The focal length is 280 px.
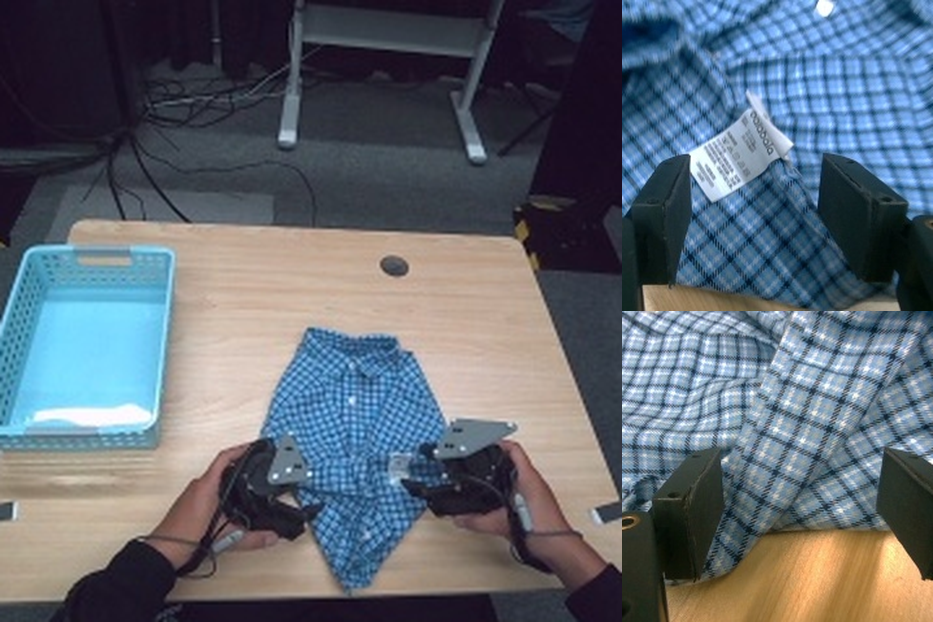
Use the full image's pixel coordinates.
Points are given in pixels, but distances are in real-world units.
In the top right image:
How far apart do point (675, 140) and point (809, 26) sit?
0.111 metres

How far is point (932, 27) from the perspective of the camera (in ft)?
0.648

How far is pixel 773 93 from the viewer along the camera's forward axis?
157 mm

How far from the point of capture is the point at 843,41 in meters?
0.182

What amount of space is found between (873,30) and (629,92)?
0.510 ft

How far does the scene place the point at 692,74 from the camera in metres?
0.140

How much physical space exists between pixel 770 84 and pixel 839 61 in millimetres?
45

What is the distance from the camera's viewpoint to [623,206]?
10.1cm

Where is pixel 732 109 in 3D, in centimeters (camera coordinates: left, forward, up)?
(2.2, 13.5, 2.2)

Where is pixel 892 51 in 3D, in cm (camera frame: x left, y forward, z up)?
(-6.9, 18.6, 6.4)

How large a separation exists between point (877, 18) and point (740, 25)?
0.093 metres

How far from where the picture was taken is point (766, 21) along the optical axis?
0.172 m

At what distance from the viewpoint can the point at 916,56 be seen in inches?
7.46

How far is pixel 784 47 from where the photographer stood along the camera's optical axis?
0.550 ft
